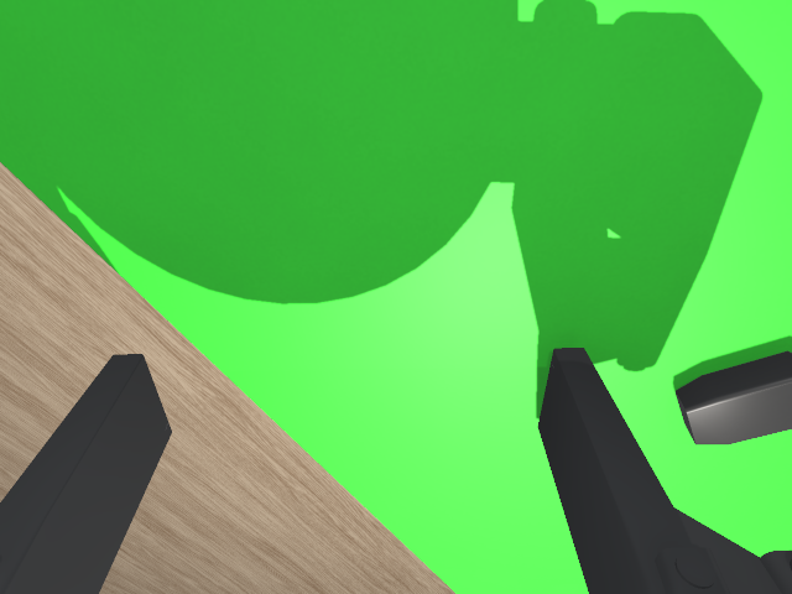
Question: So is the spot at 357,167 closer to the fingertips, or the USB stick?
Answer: Of the spot at 357,167 and the USB stick, the one with less distance to the fingertips is the spot at 357,167.

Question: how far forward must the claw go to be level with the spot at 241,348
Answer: Measured along the approach axis, the fingertips are short of the spot at 241,348 by 0.7cm.

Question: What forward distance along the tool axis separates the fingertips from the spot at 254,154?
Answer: In the gripper's forward direction, the gap from the tips to the spot at 254,154 measures 0.7cm.

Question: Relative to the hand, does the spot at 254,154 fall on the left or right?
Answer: The spot at 254,154 lies to the gripper's left.

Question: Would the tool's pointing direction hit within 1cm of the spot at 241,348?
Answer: no

